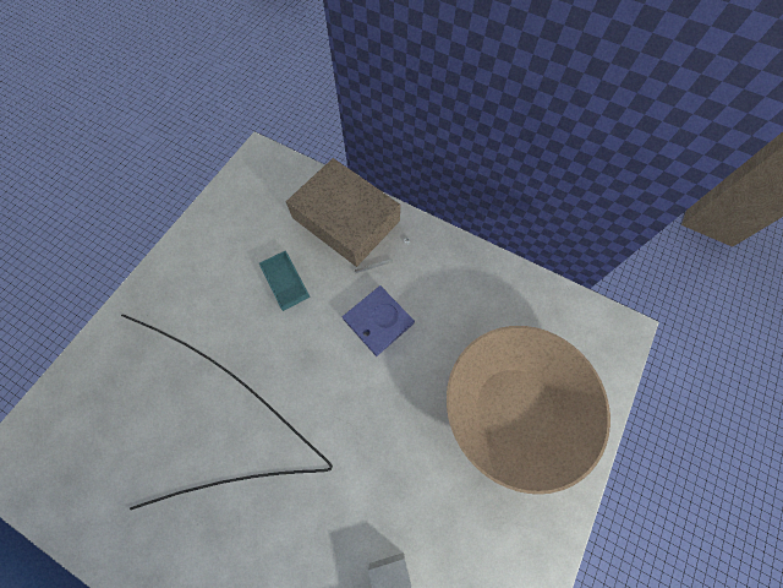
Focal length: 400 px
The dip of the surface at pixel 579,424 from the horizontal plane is 47 degrees.
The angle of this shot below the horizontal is 69 degrees.
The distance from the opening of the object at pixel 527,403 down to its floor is 5 centimetres.
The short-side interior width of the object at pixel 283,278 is 4 centimetres.
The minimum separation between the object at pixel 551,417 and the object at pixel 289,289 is 26 centimetres.
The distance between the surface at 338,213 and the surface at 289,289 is 15 centimetres.
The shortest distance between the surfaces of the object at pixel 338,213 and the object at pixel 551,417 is 22 centimetres.
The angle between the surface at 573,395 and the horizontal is 46 degrees.
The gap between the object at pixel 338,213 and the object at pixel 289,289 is 6 centimetres.
